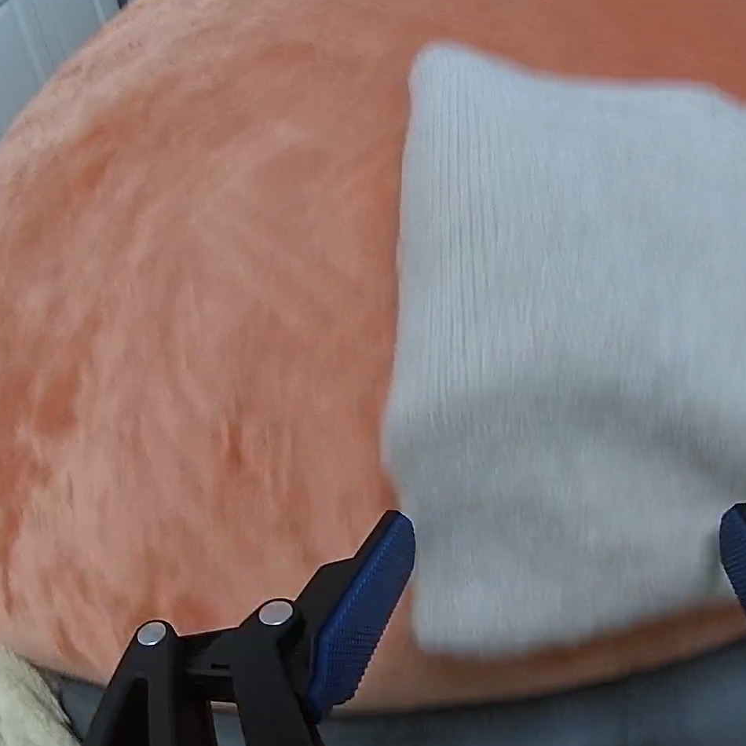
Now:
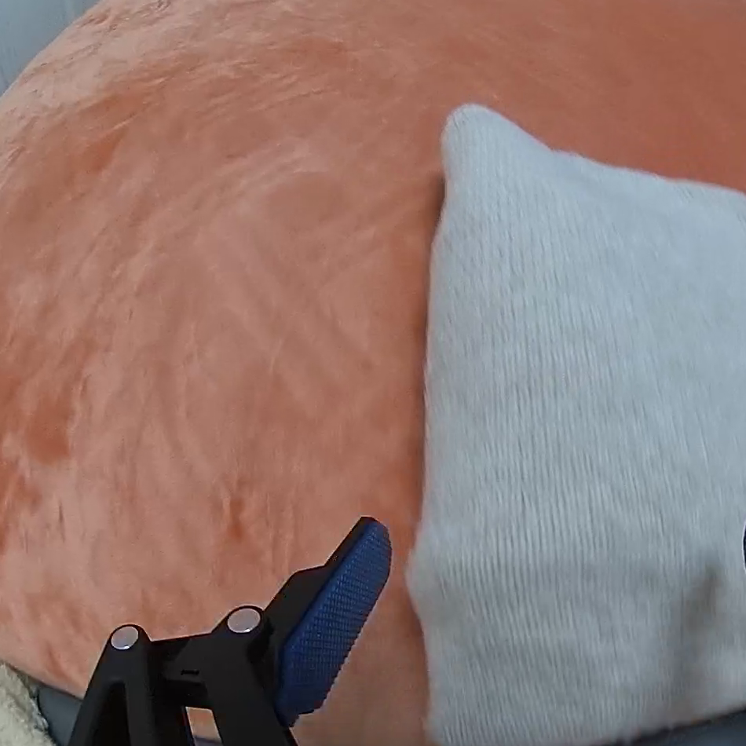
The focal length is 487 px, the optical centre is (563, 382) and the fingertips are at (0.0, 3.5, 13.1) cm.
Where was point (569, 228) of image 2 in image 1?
[533, 131]
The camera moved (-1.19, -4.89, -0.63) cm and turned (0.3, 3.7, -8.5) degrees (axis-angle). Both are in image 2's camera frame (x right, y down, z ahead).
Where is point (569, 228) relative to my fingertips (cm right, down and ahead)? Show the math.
In image 1: (533, 131)
Lens distortion: too large to triangulate
Estimated depth ~ 18.2 cm
Right of the camera ~ 0.3 cm
Down from the camera ~ -6.0 cm
Offset = (right, down, depth) - fingertips = (0.3, -6.0, 18.2) - (0.0, 3.5, 13.1) = (0.3, -9.5, 5.1) cm
Between the fingers? no
